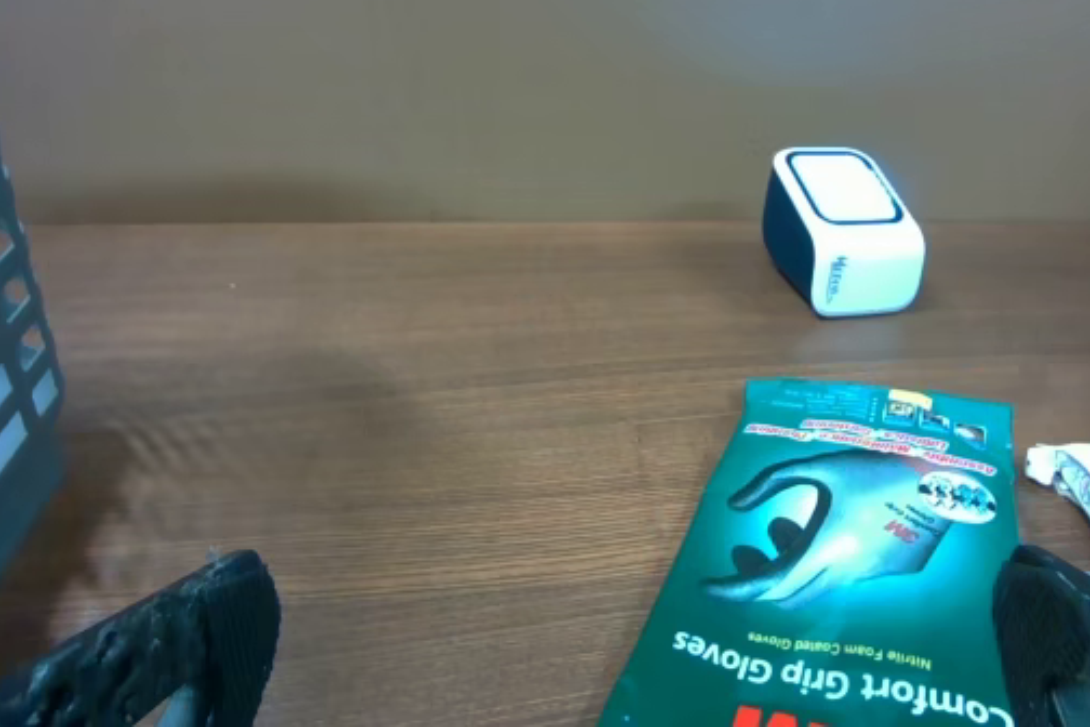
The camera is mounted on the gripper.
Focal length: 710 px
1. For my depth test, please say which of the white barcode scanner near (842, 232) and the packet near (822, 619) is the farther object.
the white barcode scanner
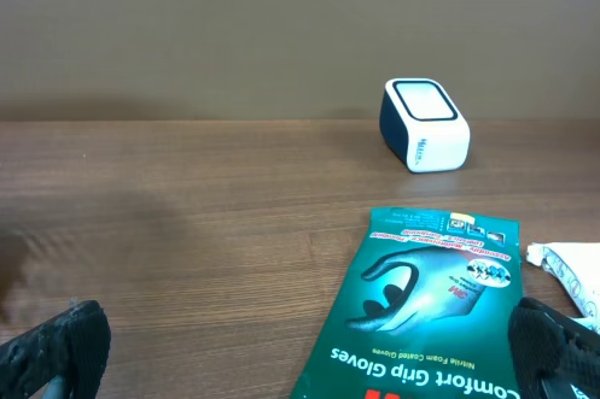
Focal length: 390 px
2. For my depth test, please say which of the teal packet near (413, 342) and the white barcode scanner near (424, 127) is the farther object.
the white barcode scanner
